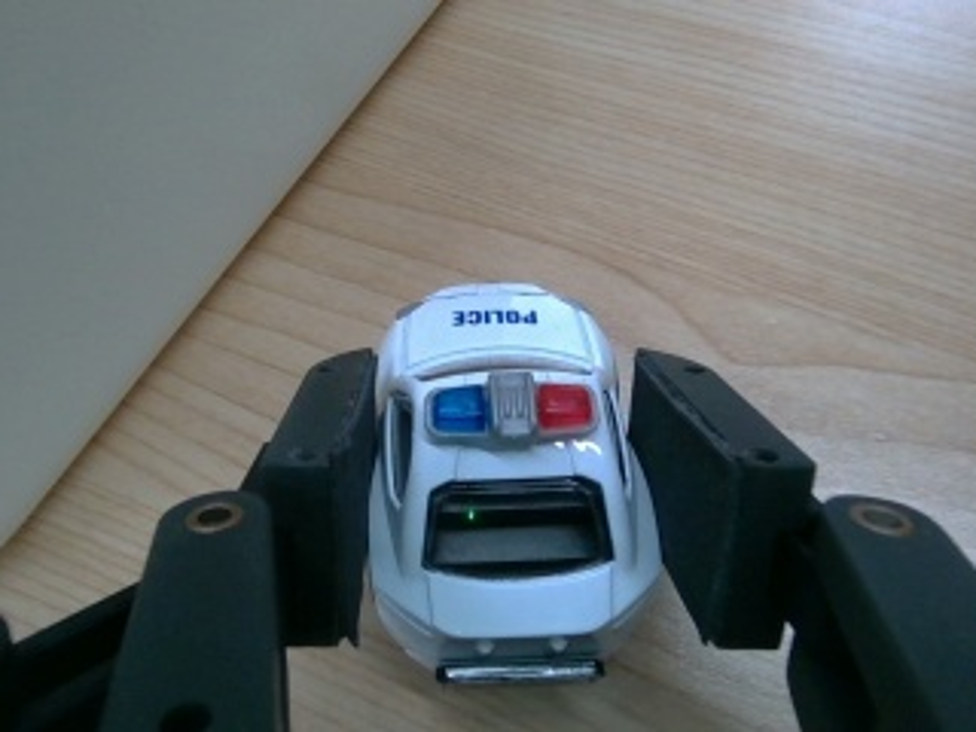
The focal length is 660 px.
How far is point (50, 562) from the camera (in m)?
0.129
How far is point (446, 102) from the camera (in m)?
0.165
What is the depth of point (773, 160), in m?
0.144
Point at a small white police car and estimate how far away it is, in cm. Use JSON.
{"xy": [513, 541], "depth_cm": 7.8}
